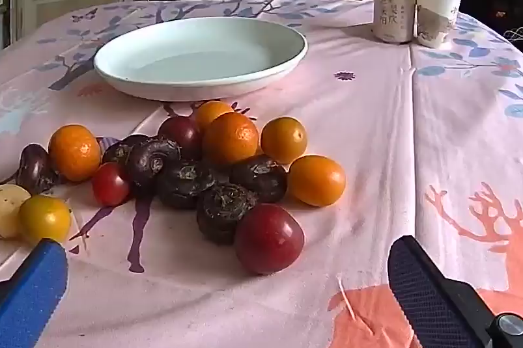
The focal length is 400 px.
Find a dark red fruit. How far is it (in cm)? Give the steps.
Position in the image: (268, 244)
Opposite edges: (243, 216), (291, 263)
Apparent size = √((291 − 243)² + (263 − 216)²) = 67 px
Physical size ≈ 3.8 cm
Distance = focal length × physical size / apparent size = 400 × 3.8 / 67 = 22.7 cm
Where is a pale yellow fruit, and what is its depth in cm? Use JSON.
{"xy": [0, 206], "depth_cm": 24.5}
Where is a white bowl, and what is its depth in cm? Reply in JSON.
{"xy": [195, 59], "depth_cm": 51.3}
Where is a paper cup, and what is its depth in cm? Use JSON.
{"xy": [438, 3], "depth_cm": 48.5}
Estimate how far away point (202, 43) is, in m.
0.560
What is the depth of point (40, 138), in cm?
37.6
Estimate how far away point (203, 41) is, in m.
0.563
